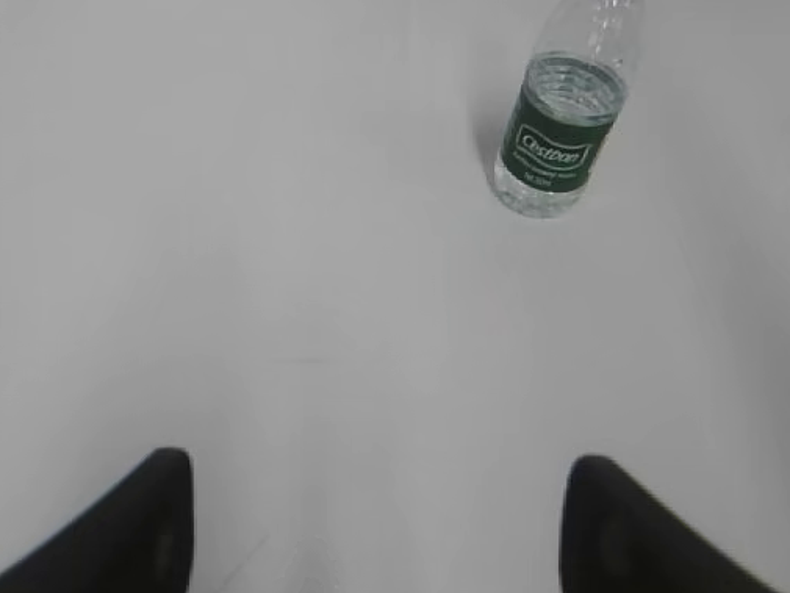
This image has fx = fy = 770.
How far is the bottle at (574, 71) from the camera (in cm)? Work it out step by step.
Actual size ≈ 5.4 cm
Opposite edges: (532, 57), (627, 89)
Apparent size = √((627 - 532)² + (89 - 57)²) = 100 px
Depth = focal length · actual size / apparent size = 770 · 5.4 / 100 = 41.6 cm
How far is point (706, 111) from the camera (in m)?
0.574
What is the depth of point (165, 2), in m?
0.599
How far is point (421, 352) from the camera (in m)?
0.409
